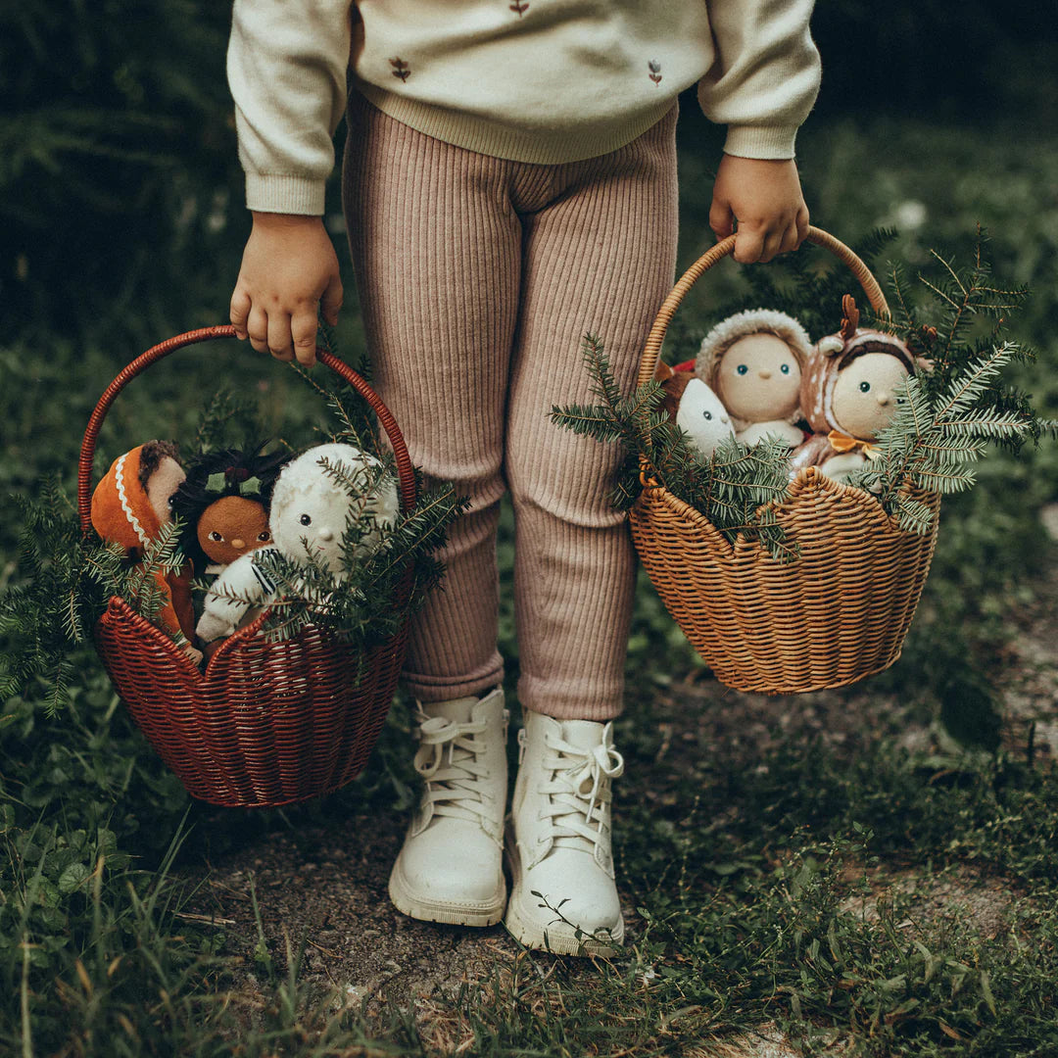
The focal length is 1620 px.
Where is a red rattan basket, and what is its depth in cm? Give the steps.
Location: (251, 678)
Endpoints: (162, 344), (285, 801)
Size in pixels = sqrt((285 - 162)**2 + (801 - 344)**2) = 473 px
True size ~ 27.9 cm
Depth = focal length * true size / size in pixels = 1620 * 27.9 / 473 = 95.6 cm
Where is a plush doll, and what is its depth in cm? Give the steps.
Location: (143, 519)
Endpoints: (126, 452), (196, 661)
Size in pixels = sqrt((196 - 126)**2 + (661 - 452)**2) = 220 px
True size ~ 13.5 cm
Depth = focal length * true size / size in pixels = 1620 * 13.5 / 220 = 99.4 cm
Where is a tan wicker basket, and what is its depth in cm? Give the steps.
Location: (766, 593)
Endpoints: (697, 263), (820, 688)
Size in pixels = sqrt((820 - 697)**2 + (688 - 263)**2) = 442 px
True size ~ 26.9 cm
Depth = focal length * true size / size in pixels = 1620 * 26.9 / 442 = 98.6 cm
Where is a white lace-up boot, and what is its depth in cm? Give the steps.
Location: (563, 839)
Endpoints: (563, 721), (565, 953)
Size in pixels = sqrt((565 - 563)**2 + (953 - 721)**2) = 232 px
True size ~ 14.9 cm
Depth = focal length * true size / size in pixels = 1620 * 14.9 / 232 = 104.0 cm
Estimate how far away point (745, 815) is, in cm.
113.4
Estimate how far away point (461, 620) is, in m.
1.059
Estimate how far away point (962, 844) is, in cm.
105.6
